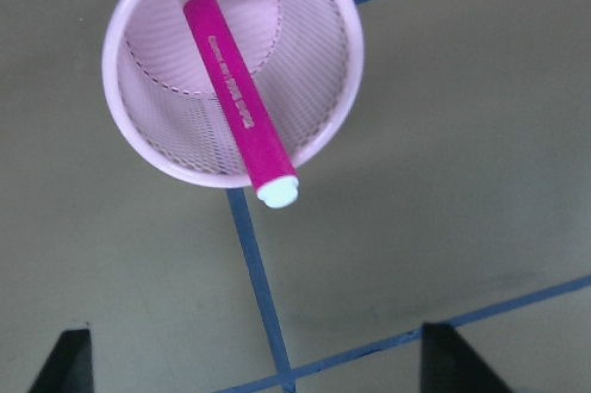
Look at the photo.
Question: Quick one: is the pink cup at pixel column 335, row 92 leftward of the tool tip? (yes/no)
Answer: No.

Question: How does the arm need to move the fingertips, in the gripper frame, to reach the pink pen at pixel column 234, row 99? Roughly is fine.
Answer: 0.00 m to the left, 0.07 m up and 0.05 m forward in the hand's frame.

Question: depth of the pink cup at pixel column 335, row 92
Roughly is fine.
Answer: Close to 0.20 m.

Question: Up or down, and how much, to bring the fingers in line with the pink cup at pixel column 335, row 92 in the wrist camera picture? Roughly is fine.
Answer: 0.07 m up.

